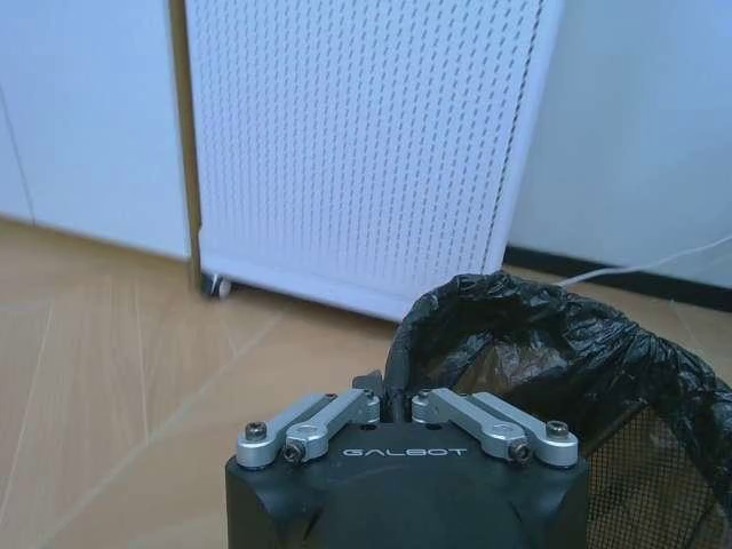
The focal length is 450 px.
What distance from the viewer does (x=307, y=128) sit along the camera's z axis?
0.702 metres

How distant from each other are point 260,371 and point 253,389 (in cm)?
4.4

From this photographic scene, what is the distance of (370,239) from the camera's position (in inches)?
29.24

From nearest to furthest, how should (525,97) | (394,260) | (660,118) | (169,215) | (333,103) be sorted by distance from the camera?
(525,97), (333,103), (394,260), (169,215), (660,118)

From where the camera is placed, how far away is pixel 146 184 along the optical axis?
0.836m

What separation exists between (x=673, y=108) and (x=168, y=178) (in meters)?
1.028

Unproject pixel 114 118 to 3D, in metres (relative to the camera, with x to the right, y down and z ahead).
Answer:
(-0.451, -0.293, 0.798)

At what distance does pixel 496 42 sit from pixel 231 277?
1.971 feet

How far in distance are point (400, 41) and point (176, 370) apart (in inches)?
23.05

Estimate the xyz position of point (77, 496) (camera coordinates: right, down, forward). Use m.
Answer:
(-0.323, 0.239, 0.498)

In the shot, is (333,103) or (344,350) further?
(344,350)

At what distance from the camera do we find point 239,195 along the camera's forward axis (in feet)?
2.594

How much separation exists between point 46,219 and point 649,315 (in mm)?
1347

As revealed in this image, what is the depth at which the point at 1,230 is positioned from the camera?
42.32 inches

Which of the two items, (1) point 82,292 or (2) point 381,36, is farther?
(1) point 82,292

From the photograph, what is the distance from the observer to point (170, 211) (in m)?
0.843

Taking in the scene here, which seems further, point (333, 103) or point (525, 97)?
point (333, 103)

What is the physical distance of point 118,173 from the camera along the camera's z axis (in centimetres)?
84.5

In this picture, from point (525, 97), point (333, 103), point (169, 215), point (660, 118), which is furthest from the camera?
point (660, 118)

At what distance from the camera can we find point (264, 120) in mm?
720

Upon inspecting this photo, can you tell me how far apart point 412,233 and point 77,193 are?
688 mm

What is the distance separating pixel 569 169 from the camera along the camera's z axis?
1053 mm

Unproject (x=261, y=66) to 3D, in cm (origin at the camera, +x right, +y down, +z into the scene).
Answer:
(-16.3, -33.1, 68.6)
